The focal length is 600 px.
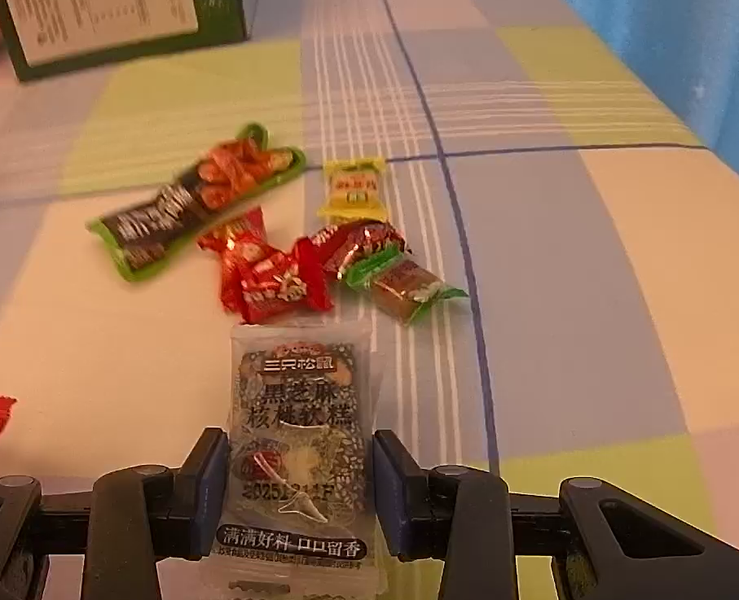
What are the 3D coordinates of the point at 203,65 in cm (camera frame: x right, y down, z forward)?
(-11.9, -17.3, 41.4)

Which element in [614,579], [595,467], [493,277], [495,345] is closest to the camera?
[614,579]

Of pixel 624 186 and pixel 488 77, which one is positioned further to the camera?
pixel 488 77

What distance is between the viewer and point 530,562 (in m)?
0.161

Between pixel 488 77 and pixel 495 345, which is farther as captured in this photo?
pixel 488 77

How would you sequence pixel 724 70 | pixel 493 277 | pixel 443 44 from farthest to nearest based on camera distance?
pixel 724 70 > pixel 443 44 > pixel 493 277

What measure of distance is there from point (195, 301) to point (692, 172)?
271 millimetres

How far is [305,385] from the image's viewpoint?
148 millimetres

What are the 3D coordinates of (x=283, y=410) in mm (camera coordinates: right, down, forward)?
(-20, 27, 143)

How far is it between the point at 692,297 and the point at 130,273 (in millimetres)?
251

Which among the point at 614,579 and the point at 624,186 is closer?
the point at 614,579

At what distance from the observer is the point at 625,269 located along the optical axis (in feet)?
0.842

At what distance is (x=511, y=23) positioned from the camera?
0.441 metres

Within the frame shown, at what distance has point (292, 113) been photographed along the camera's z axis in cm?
35.4

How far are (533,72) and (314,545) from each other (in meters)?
0.348

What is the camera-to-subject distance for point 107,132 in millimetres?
358

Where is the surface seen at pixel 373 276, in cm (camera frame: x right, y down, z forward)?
(0.2, -0.9, 24.3)

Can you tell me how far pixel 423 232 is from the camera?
10.94 inches

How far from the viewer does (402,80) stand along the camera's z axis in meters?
0.376

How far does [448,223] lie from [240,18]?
0.262 meters

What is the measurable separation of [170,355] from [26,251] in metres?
0.122

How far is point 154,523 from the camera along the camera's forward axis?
0.291ft

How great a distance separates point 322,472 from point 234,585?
0.112 ft
